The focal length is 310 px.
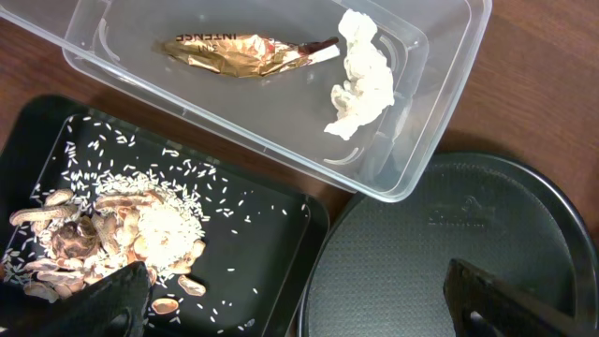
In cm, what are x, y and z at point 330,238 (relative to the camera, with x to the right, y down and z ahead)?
(3.2, 7.2, 31.9)

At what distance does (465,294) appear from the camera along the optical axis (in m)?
0.085

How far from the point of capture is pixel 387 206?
1.084ft

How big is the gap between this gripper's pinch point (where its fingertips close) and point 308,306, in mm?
247

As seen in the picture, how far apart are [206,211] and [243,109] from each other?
108mm

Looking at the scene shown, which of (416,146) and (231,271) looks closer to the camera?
(416,146)

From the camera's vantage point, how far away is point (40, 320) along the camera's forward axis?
2.39 inches

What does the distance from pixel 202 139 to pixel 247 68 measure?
0.268ft

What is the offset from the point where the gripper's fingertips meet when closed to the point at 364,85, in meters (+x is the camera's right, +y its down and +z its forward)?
(0.059, -0.109, 0.180)

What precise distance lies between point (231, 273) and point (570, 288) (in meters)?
0.407

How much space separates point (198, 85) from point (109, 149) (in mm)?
103

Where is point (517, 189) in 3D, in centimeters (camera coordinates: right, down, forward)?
(25.5, 2.4, 35.4)

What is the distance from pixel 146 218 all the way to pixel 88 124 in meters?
0.103

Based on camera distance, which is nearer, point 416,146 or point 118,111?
point 416,146

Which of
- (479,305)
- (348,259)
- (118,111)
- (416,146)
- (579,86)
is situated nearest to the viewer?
(479,305)

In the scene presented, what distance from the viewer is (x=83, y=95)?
28.5cm

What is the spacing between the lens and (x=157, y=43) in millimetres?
291

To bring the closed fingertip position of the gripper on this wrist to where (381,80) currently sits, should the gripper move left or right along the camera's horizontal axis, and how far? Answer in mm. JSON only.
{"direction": "right", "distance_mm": 75}

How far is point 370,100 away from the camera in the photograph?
281mm

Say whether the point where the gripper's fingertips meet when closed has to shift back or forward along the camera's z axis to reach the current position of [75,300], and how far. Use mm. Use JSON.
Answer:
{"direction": "back", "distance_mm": 27}

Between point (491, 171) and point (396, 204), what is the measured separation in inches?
4.77

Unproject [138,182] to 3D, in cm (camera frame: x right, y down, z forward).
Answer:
(-15.4, 1.2, 28.8)

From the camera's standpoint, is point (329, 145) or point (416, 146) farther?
point (329, 145)

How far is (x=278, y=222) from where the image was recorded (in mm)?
312

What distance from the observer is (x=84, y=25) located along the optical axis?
275 mm

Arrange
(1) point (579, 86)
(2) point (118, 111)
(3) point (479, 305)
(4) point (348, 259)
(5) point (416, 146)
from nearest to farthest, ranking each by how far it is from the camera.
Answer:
1. (3) point (479, 305)
2. (5) point (416, 146)
3. (2) point (118, 111)
4. (4) point (348, 259)
5. (1) point (579, 86)

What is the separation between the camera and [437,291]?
0.342m
